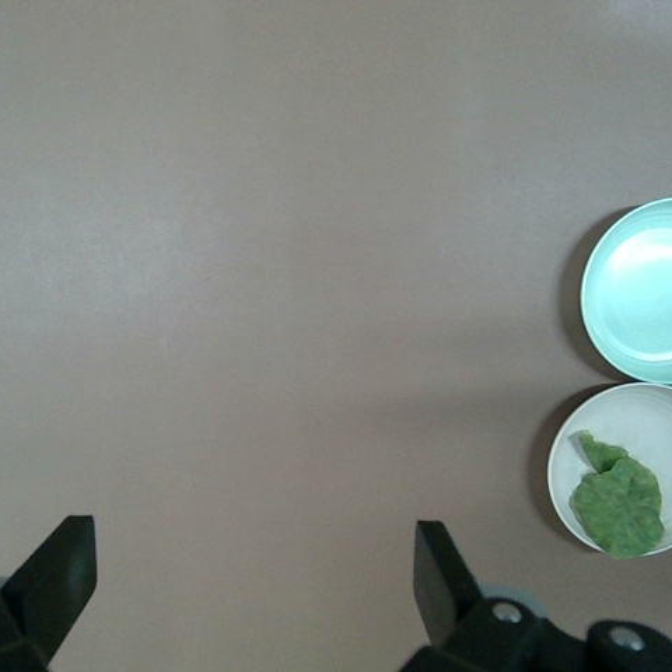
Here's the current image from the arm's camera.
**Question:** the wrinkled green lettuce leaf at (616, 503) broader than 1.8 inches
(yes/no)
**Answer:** yes

